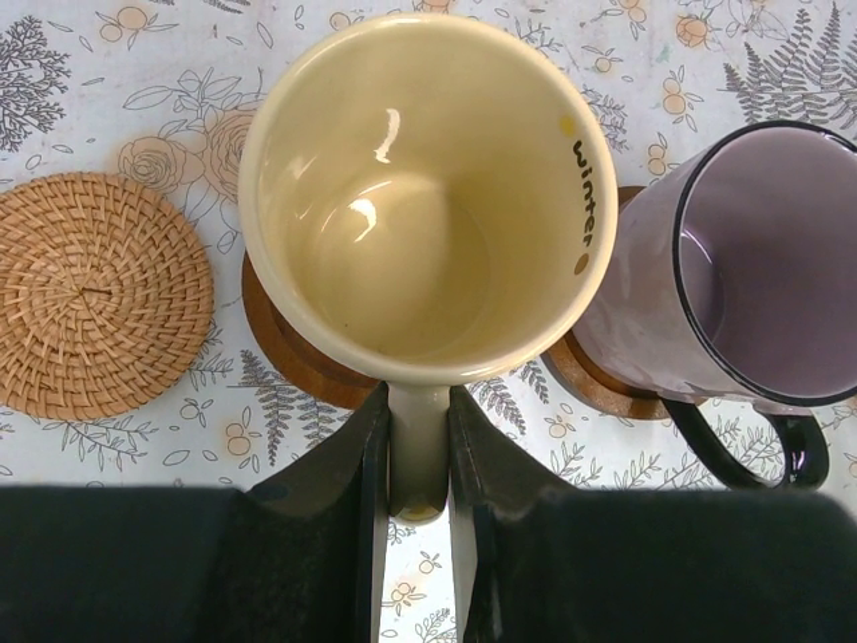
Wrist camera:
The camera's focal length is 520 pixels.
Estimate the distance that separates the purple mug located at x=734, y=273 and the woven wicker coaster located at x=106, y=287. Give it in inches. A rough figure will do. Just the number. 10
